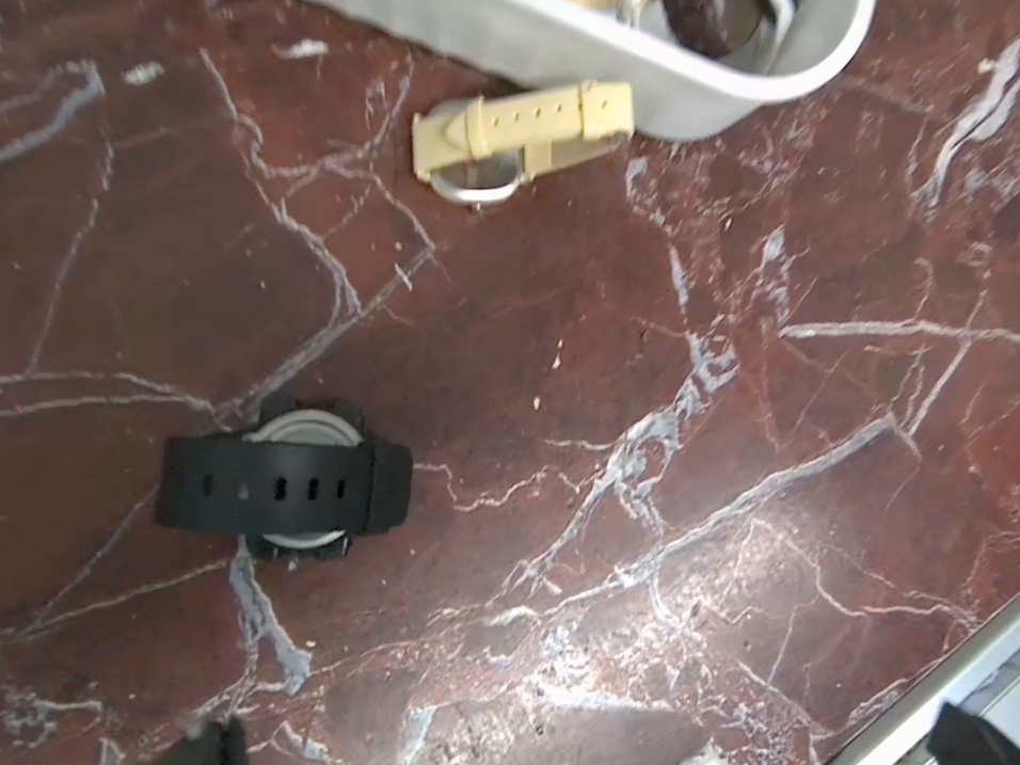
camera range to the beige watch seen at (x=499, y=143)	22.6cm
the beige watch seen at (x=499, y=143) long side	7.5cm
